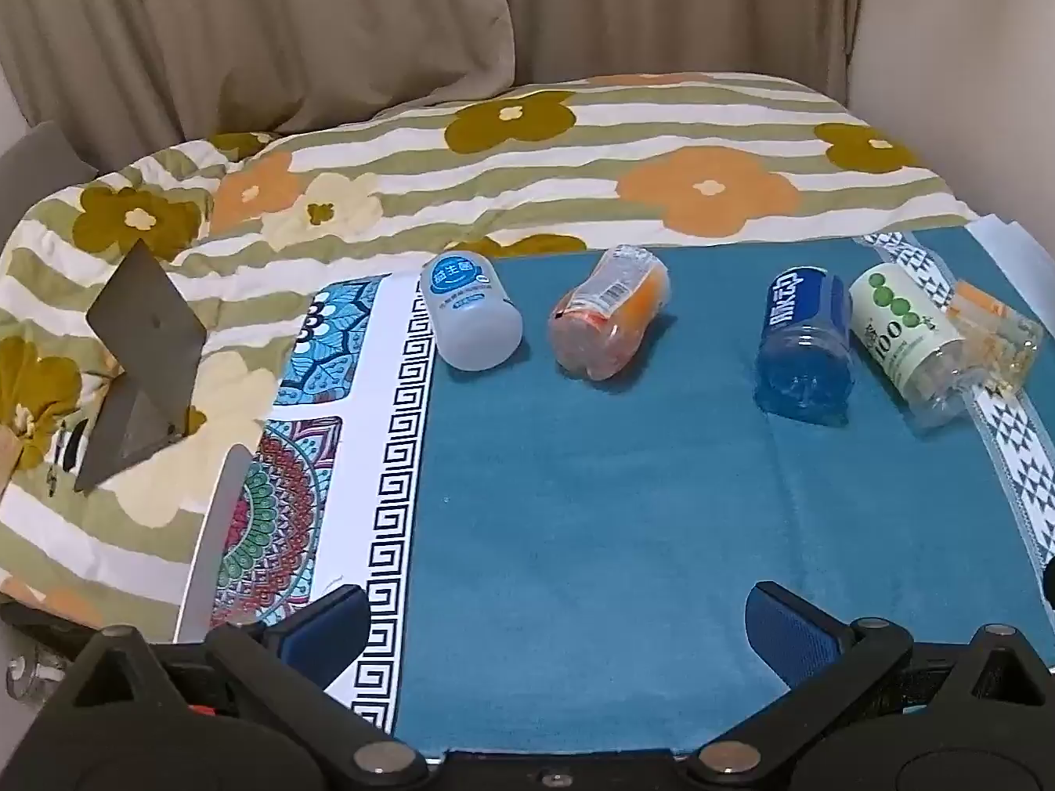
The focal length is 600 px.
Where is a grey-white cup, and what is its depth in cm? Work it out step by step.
Pixel: (471, 314)
Edge pixels: (430, 321), (509, 299)
Span in the image = sqrt((509 - 430)^2 + (321 - 299)^2) = 82 px
Physical span ≈ 5.5 cm
Distance from the camera = focal length * physical span / span in the image = 600 * 5.5 / 82 = 40.2 cm
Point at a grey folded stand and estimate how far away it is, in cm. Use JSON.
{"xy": [142, 366], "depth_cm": 61.7}
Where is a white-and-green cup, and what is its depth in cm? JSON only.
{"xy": [910, 339], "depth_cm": 32.9}
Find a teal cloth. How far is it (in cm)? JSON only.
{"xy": [609, 507], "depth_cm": 34.7}
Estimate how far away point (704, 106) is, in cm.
99.7
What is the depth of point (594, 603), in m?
0.314
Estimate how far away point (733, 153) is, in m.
0.896
